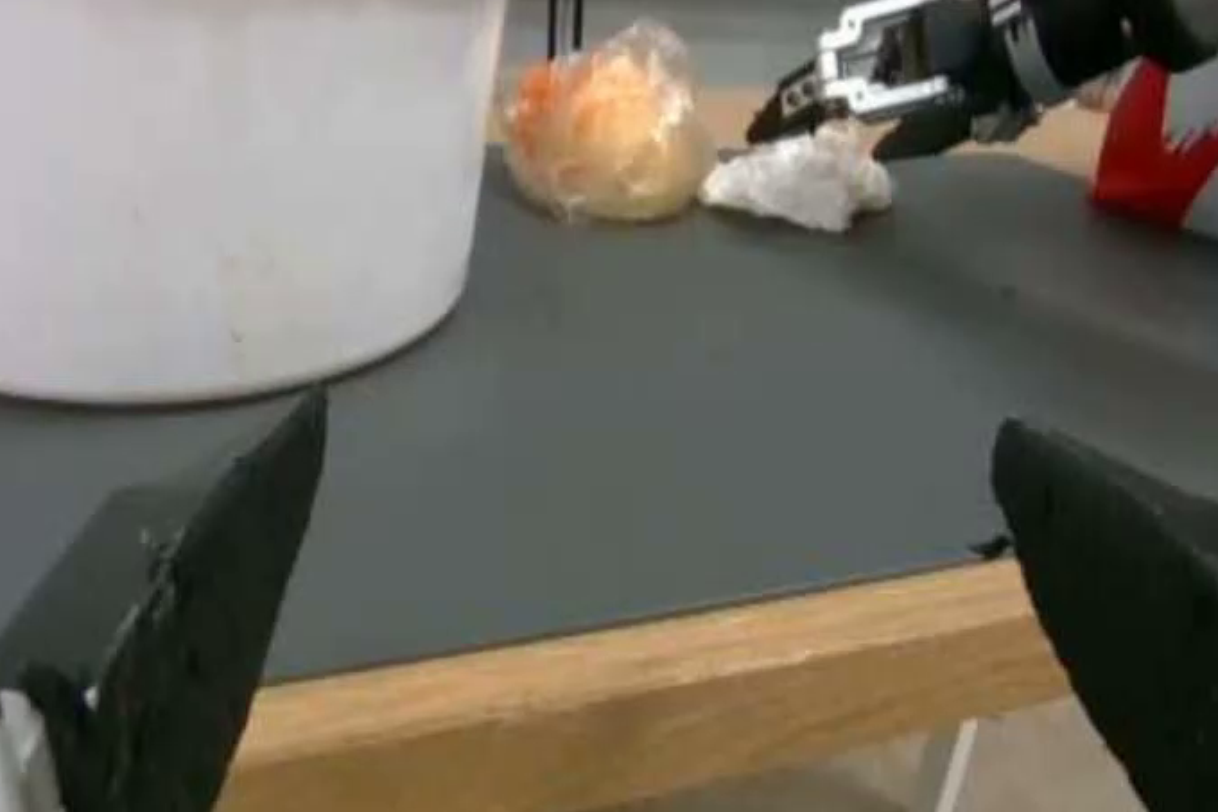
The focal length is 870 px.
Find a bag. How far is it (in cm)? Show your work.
Pixel: (609, 129)
Opposite edges: (506, 162), (697, 107)
Size in pixels = √((697 − 506)² + (162 − 107)²) = 199 px
Real size ≈ 9.3 cm
Depth = focal length × real size ÷ size in pixels = 870 × 9.3 ÷ 199 = 40.7 cm
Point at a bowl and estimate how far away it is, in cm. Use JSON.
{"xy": [124, 138], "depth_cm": 19.3}
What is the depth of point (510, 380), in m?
0.265
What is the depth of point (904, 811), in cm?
127.8
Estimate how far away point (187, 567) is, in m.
0.089
